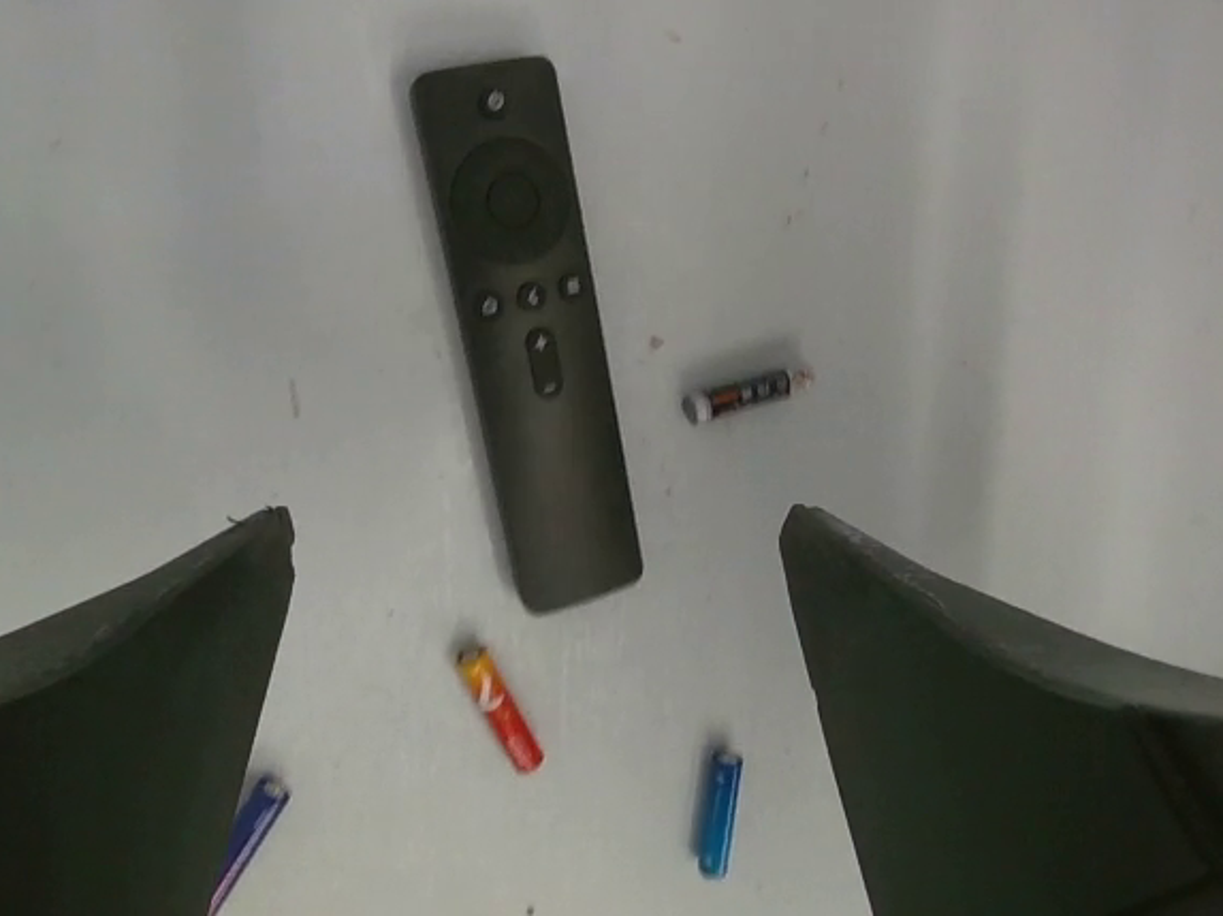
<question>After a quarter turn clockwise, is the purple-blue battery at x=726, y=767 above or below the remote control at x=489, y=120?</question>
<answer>below</answer>
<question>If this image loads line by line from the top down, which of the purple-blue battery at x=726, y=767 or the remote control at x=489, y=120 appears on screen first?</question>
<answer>the remote control</answer>
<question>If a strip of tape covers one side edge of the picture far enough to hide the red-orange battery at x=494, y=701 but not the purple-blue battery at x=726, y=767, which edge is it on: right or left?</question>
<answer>left</answer>
